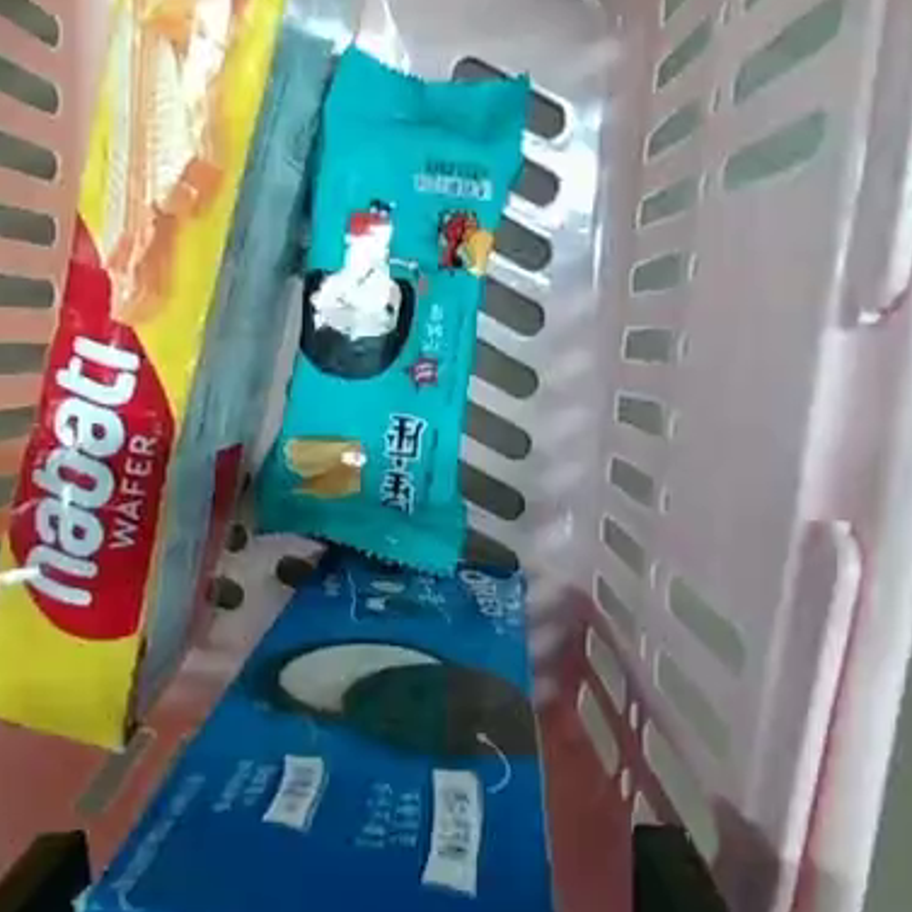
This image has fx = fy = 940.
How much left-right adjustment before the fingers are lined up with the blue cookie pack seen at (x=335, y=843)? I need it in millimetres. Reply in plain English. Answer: Roughly 3 mm to the left for the blue cookie pack seen at (x=335, y=843).
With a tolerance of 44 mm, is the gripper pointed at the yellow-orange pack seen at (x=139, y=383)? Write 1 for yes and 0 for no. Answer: 0
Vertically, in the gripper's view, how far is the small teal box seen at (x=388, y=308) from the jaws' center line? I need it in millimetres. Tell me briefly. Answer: 95 mm up.
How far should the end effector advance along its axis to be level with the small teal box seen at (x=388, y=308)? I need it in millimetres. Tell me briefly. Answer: Approx. 91 mm.
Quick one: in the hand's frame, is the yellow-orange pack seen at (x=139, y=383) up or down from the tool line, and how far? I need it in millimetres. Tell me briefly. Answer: Shift 75 mm up.
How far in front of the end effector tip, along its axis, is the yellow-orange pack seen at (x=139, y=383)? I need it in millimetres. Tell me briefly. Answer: 33 mm forward.
